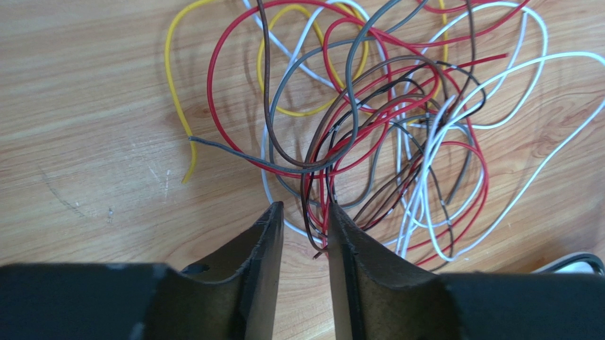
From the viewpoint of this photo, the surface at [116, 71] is 12.3 cm away.
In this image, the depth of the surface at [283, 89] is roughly 14.6 cm.
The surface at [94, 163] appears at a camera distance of 13.0 cm.
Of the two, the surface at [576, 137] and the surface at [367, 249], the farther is the surface at [576, 137].
